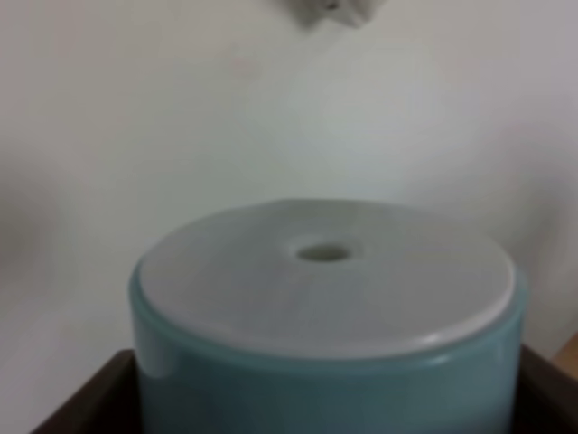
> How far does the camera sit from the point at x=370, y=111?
Maybe 301 millimetres.
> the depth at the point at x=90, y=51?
The depth is 243 millimetres.
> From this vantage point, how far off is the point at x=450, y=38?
The camera is 311 millimetres from the point at x=450, y=38.
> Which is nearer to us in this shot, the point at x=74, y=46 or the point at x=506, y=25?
Looks like the point at x=74, y=46.
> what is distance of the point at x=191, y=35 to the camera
Close to 258 millimetres.
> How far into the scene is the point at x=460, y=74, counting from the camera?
The point at x=460, y=74 sits about 318 millimetres away.
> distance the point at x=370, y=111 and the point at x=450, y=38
Estimated: 63 millimetres.
